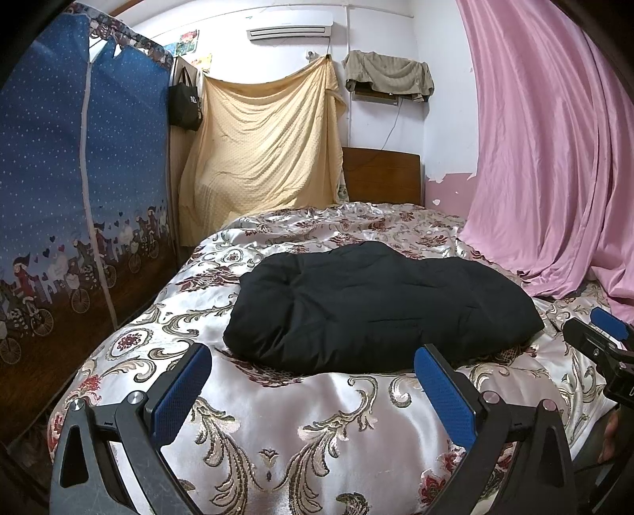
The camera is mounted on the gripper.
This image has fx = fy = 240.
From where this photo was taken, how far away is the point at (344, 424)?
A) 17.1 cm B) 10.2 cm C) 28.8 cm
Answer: A
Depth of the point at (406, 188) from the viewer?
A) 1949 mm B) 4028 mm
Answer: A
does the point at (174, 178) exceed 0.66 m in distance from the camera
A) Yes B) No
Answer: A
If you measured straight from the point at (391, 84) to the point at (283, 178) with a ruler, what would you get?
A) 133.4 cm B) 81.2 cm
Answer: A
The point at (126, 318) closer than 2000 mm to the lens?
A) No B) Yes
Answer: B
